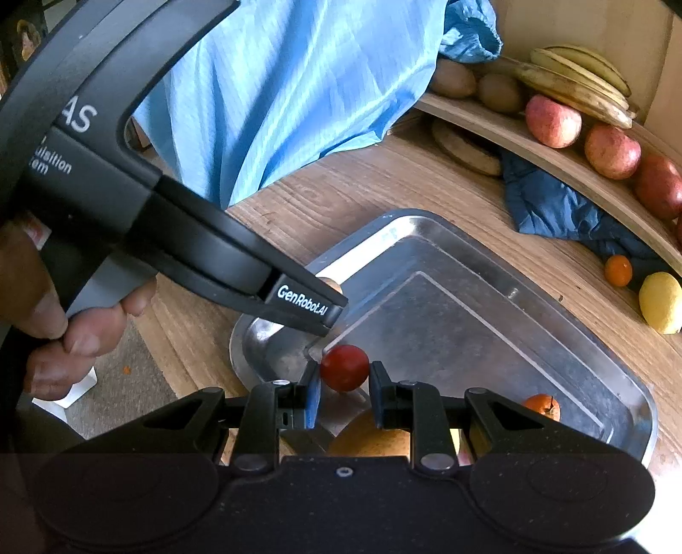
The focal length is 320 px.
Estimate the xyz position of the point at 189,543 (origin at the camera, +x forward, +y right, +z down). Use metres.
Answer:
(0.032, -0.023, 0.038)

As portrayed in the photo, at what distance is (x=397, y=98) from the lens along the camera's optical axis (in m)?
0.312

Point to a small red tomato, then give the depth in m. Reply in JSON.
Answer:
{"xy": [344, 367], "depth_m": 0.129}

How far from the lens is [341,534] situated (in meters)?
0.039

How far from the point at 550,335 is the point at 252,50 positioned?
0.360 metres

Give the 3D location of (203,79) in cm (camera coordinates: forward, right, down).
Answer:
(23.5, -13.6, -20.7)

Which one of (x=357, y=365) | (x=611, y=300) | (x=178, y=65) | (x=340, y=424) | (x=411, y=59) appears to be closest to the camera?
(x=357, y=365)

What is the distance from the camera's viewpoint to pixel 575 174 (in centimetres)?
23.8

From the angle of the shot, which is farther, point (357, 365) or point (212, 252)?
point (357, 365)

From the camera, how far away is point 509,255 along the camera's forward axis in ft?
0.858

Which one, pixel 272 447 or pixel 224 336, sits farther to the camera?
pixel 224 336

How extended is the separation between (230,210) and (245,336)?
152 mm

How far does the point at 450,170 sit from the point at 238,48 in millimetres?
264

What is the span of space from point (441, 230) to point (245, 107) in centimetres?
22.5

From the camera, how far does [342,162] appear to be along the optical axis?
0.341 meters

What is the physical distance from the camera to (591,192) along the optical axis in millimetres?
228

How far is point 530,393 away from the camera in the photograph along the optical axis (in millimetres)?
186

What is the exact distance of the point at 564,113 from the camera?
0.720 feet
